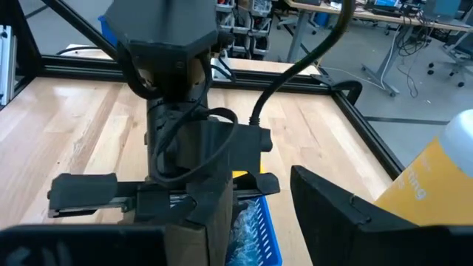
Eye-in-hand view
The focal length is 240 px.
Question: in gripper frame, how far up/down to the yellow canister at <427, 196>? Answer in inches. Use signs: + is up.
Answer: -3.3

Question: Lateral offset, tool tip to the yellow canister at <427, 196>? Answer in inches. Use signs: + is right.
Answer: 7.0

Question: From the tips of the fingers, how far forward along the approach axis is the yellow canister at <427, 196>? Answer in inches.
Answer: 4.1

